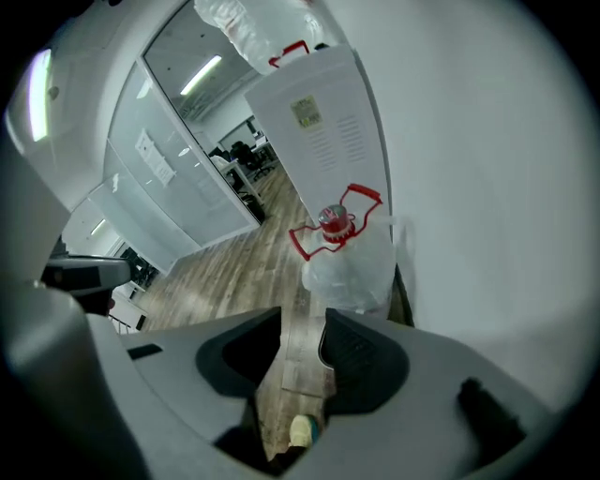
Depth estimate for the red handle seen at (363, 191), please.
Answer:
292 mm
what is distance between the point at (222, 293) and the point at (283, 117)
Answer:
1286 mm
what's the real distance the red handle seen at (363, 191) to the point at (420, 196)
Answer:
120 mm
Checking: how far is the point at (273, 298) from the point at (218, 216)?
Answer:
1297 mm
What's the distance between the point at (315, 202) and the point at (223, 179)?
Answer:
1227 mm
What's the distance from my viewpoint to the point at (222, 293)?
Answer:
1082 mm
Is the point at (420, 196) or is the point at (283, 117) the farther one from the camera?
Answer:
the point at (283, 117)
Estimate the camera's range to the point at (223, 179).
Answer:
1225 mm
